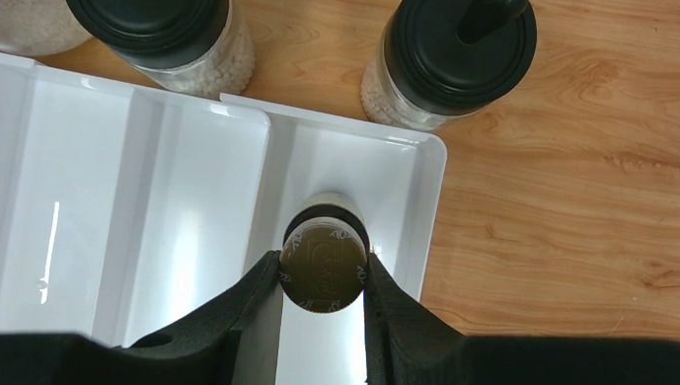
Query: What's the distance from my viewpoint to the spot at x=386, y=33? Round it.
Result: approximately 8 inches
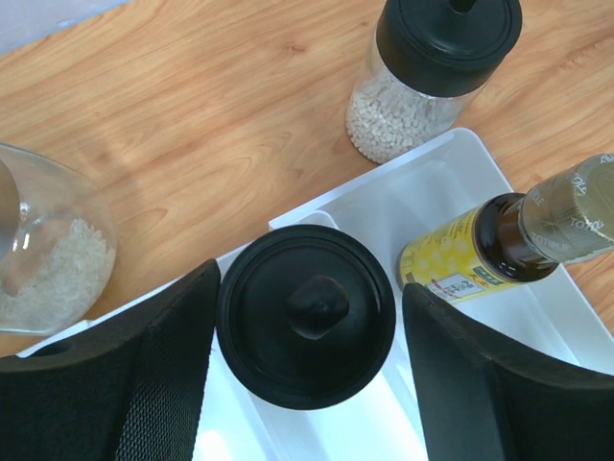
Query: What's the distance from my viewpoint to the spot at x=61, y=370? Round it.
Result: approximately 2 inches
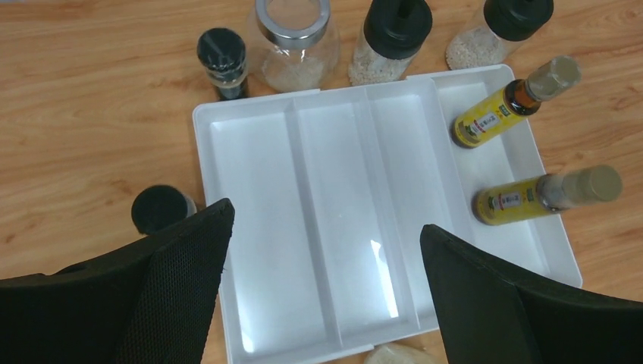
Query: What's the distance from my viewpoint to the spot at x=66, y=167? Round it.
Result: approximately 13 inches
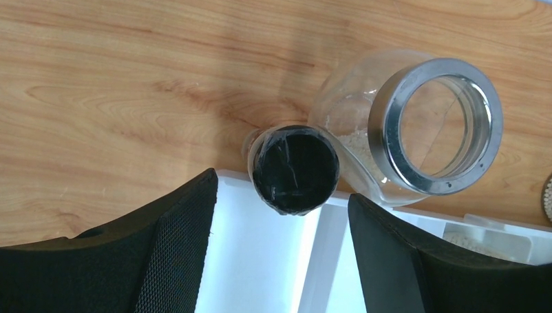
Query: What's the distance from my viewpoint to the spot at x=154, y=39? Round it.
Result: approximately 9 inches
